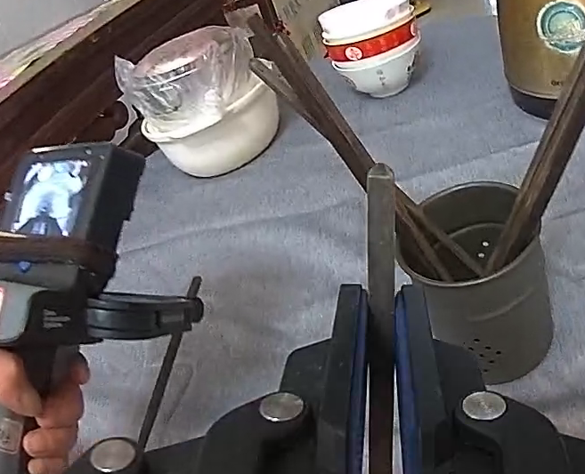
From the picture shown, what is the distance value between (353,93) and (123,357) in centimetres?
44.5

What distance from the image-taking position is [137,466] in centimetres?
7.2

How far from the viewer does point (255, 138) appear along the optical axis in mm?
659

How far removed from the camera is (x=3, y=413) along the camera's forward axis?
0.232 metres

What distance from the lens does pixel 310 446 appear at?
0.080 meters

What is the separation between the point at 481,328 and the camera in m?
0.282

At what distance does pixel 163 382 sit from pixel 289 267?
152 millimetres

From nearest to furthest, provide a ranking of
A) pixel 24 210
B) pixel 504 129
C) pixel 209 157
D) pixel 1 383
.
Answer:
pixel 1 383 → pixel 24 210 → pixel 504 129 → pixel 209 157

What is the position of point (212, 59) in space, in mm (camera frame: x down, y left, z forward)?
(-201, 96, 603)

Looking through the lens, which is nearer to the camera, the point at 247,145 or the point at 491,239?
the point at 491,239

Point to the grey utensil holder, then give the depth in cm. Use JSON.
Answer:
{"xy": [486, 293], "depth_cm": 26.3}

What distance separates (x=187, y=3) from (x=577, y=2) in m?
0.778

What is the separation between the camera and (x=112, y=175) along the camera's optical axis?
0.883 feet

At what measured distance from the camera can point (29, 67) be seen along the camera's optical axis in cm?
77.4

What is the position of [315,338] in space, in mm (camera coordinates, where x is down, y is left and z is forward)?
(77, -16, 413)

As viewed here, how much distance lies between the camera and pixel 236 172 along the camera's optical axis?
0.667m

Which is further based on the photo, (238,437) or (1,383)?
(1,383)

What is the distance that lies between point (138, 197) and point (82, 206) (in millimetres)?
479
